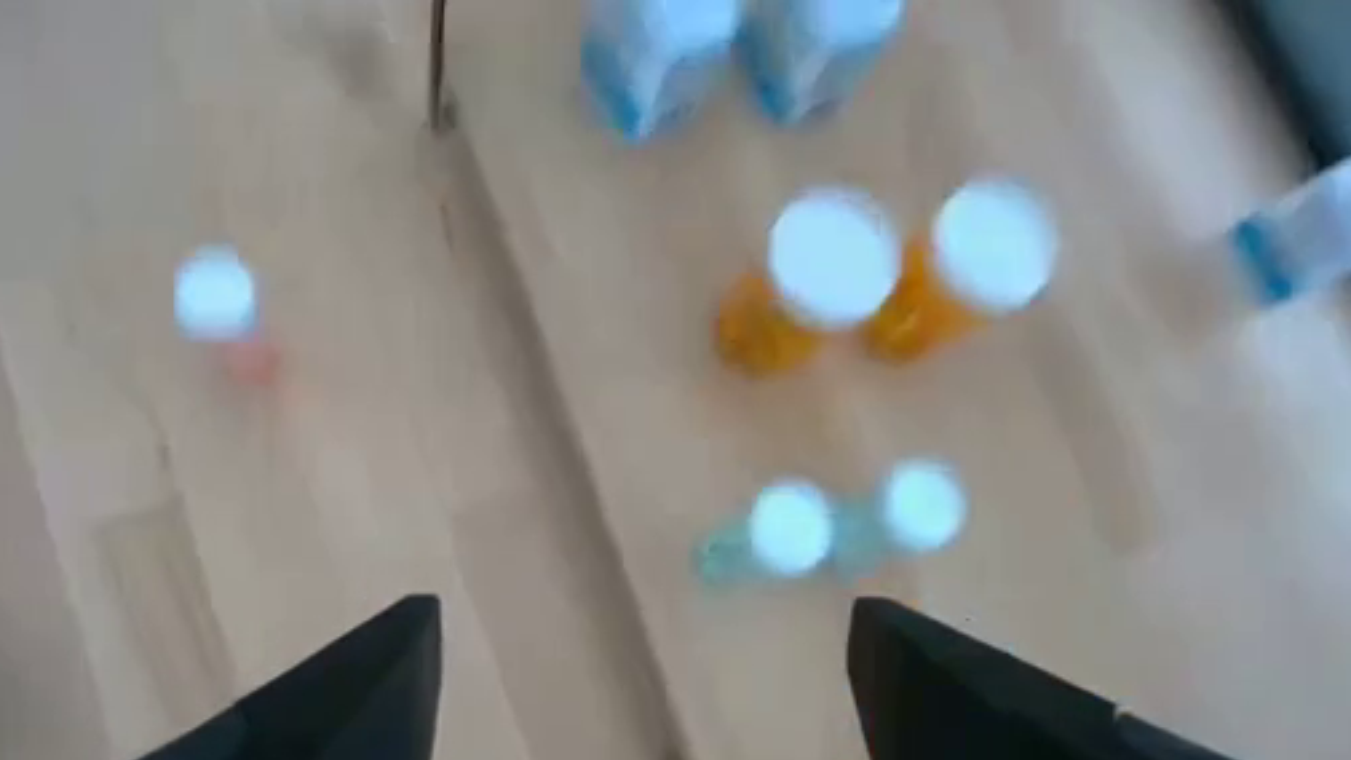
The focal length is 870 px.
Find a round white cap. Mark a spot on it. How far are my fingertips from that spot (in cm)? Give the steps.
Where the fingertips would meet: pixel (660, 625), depth ≈ 10.9 cm
Round white cap: pixel (215, 279), depth ≈ 29.8 cm
Ahead = object depth − fingertip depth = 29.8 − 10.9 = 18.9 cm
Right of the fingertips ≈ -13.5 cm
Down from the fingertips ≈ -8.7 cm
Straight-line distance = √(ahead² + right² + down²) = √(18.9² + (-13.5)² + (-8.7)²) = 24.8 cm
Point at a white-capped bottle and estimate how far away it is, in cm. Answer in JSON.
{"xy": [654, 57], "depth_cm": 31.4}
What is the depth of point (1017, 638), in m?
0.338
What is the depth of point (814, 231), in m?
0.287
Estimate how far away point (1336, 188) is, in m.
0.412
